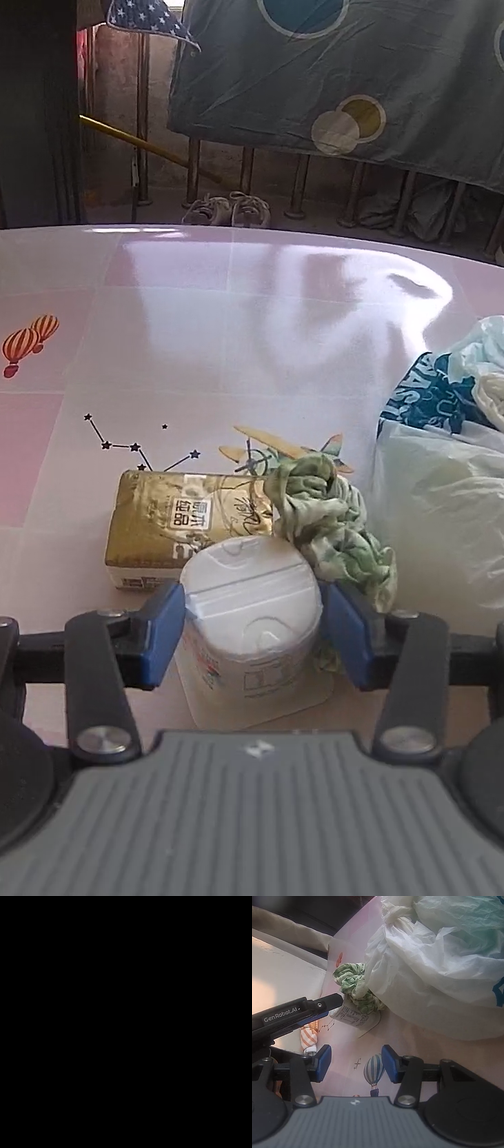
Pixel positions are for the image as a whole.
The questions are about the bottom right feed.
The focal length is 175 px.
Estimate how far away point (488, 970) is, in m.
0.08
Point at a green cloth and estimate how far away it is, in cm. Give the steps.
Location: (352, 982)
Edge pixels: (344, 963), (370, 1013)
Size in pixels = √((370 - 344)² + (1013 - 963)²) = 56 px
Actual size ≈ 8.3 cm
Depth = focal length × actual size / size in pixels = 175 × 8.3 / 56 = 25.9 cm
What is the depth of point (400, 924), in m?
0.14
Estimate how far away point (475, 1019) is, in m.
0.10
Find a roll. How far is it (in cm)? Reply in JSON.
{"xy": [352, 1015], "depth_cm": 25.1}
